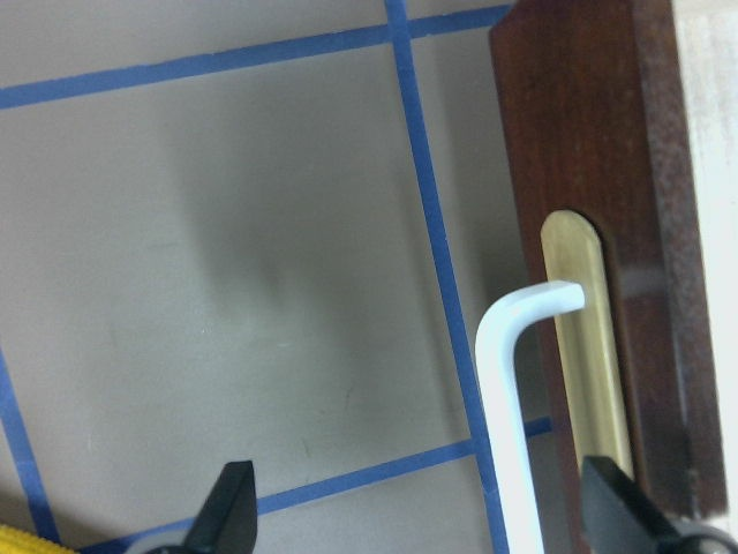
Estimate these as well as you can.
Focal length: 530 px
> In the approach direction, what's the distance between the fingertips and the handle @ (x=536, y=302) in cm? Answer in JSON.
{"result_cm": 2.8}
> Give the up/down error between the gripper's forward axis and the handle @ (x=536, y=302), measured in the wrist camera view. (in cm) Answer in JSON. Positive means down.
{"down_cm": -4.7}
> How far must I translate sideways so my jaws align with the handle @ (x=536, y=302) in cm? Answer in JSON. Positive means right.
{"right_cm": 4.3}
